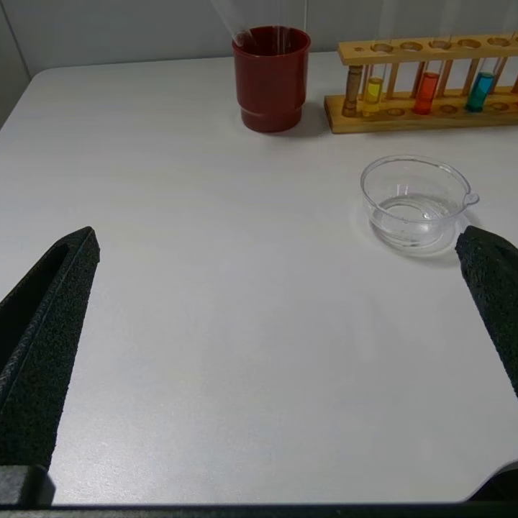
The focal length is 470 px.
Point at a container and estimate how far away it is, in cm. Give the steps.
Pixel: (414, 201)
Endpoints: (360, 189), (471, 222)
Size in pixels = sqrt((471 - 360)^2 + (222 - 189)^2) = 116 px
Actual size ≈ 10.0 cm
Distance = focal length * actual size / size in pixels = 470 * 10.0 / 116 = 40.5 cm
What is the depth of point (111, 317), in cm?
35.1
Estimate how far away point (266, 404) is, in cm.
29.7
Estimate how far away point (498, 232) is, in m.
0.39
